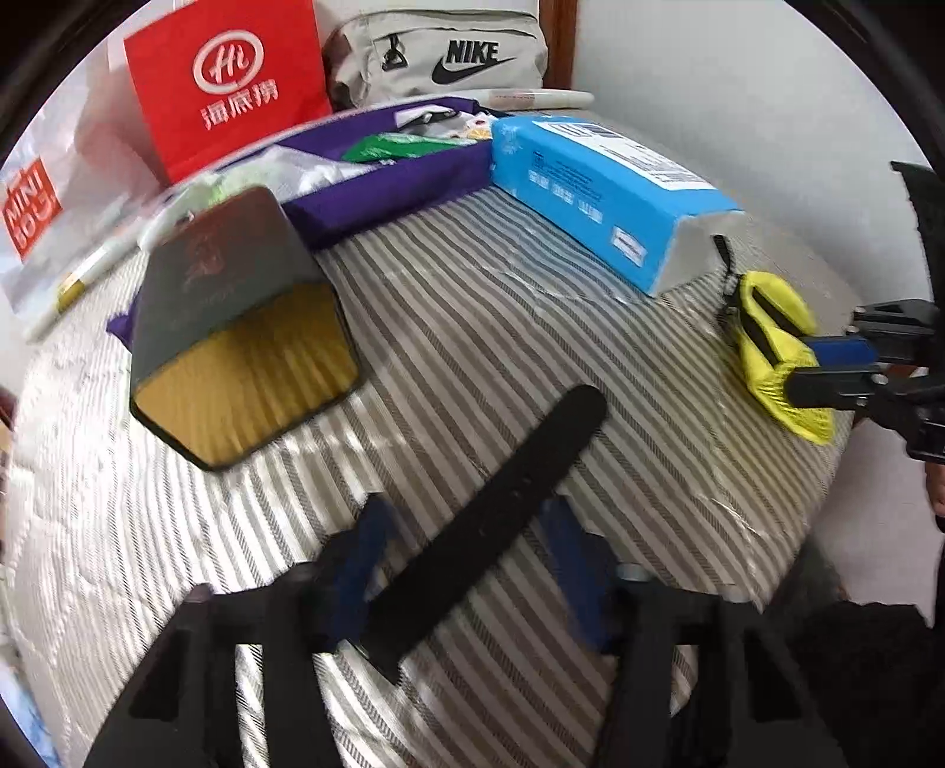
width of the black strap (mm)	22
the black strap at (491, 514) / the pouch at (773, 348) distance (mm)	142
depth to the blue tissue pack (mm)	154
